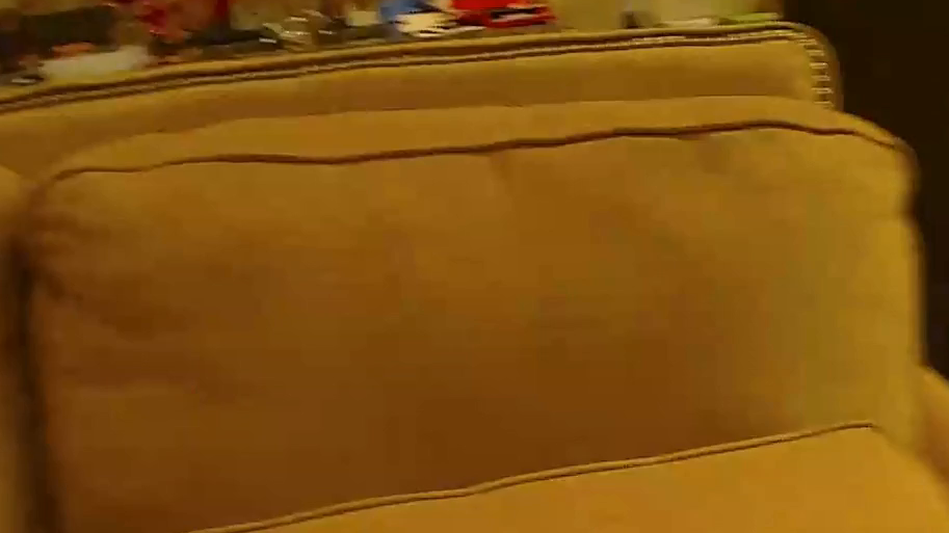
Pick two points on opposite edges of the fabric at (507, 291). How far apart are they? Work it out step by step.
Real size ~ 63.7 cm
Endpoints: (36, 352), (911, 239)
Apparent size = sqrt((911 - 36)**2 + (352 - 239)**2) = 882 px
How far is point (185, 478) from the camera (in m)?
0.65
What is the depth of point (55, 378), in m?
0.68
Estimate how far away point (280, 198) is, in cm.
67.7
